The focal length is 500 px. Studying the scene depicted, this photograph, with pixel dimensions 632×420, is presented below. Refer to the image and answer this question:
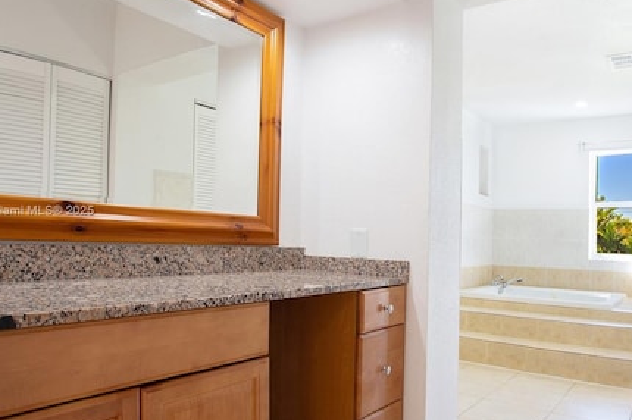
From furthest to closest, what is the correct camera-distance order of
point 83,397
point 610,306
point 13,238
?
point 610,306 → point 13,238 → point 83,397

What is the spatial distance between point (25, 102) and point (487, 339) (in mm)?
3571

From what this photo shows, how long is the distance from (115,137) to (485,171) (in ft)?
15.1

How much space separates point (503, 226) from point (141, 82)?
4.71m

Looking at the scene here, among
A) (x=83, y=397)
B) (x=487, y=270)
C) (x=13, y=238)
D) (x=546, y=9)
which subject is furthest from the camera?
(x=487, y=270)

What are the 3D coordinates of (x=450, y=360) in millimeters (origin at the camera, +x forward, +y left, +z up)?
(2139, -589, -659)

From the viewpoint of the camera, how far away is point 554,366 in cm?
360

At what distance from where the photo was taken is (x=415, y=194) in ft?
6.58

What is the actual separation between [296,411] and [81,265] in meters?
0.94

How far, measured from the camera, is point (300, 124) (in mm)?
2384

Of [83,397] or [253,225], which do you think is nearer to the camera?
[83,397]

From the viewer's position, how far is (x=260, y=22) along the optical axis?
2.17 meters

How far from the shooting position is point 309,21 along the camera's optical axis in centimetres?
232

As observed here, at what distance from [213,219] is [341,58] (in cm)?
93

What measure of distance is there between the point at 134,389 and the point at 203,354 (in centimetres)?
18

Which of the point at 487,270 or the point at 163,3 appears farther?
the point at 487,270

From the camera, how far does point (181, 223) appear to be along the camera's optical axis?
1.87 meters

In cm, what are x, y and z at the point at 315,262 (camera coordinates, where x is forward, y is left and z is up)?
(229, 0, -24)

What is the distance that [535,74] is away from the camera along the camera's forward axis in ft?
12.5

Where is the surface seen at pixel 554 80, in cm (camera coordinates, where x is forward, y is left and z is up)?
(393, -196, 107)

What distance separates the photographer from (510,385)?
3.39 m

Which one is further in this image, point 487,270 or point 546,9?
point 487,270

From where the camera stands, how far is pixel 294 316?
1.98 metres
